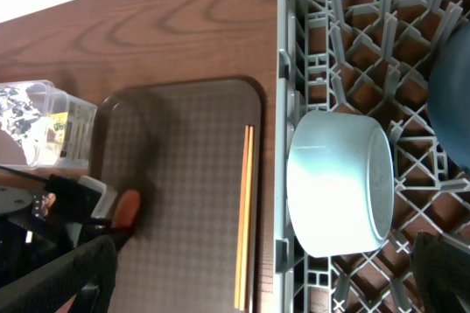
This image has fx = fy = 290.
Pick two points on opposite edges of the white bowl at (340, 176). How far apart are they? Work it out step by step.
True size ~ 10.0 cm
Edges: (340, 114), (340, 253)
Apparent size = 253 - 114 = 139 px
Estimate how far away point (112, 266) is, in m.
0.092
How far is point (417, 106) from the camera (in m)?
0.328
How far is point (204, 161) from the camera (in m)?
0.412
